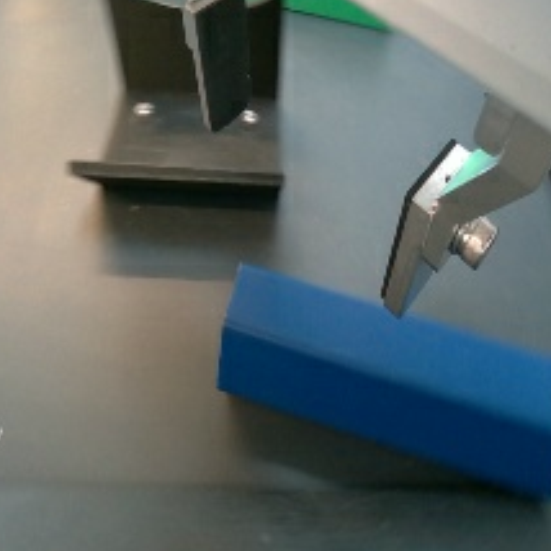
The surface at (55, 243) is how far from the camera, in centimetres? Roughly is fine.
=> That's 24 centimetres.
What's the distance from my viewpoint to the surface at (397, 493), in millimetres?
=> It's about 176 millimetres away.
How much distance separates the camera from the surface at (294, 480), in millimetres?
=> It's 189 millimetres away.
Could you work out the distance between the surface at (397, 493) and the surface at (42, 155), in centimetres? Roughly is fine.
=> roughly 27 centimetres
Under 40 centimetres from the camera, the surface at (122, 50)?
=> Yes.
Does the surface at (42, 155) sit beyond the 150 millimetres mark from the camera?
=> Yes.
